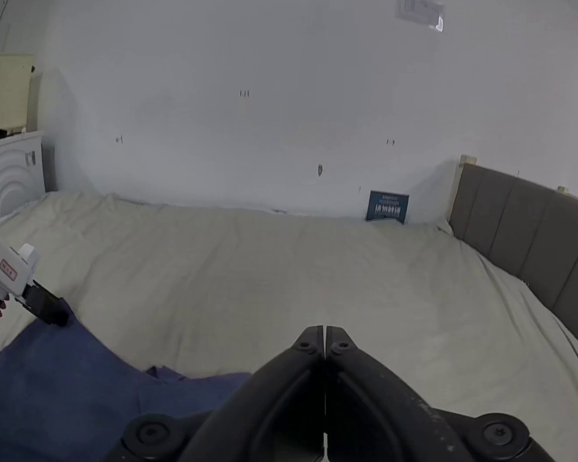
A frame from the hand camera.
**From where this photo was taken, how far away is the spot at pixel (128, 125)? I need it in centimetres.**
97.8 centimetres

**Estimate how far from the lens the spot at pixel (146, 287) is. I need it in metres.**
0.467 metres

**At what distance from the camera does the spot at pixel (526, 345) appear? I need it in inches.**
11.5 inches

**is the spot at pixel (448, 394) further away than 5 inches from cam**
yes

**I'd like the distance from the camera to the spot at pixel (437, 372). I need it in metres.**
0.302 metres

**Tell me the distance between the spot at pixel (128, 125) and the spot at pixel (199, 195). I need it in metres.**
0.512 metres

